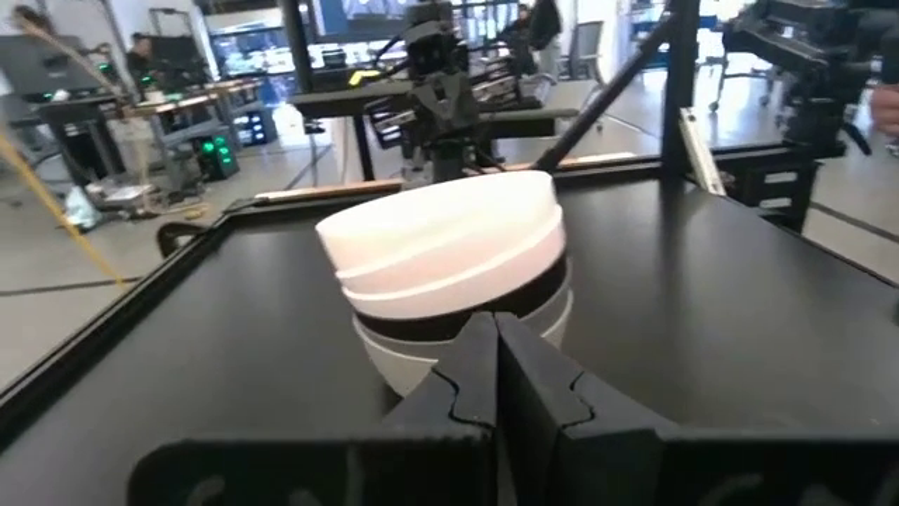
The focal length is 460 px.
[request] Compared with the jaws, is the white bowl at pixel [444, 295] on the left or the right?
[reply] left
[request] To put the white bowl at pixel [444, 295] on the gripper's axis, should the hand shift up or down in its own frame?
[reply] down
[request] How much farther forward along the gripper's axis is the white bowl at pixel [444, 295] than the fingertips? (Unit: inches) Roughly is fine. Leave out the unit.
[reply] 5
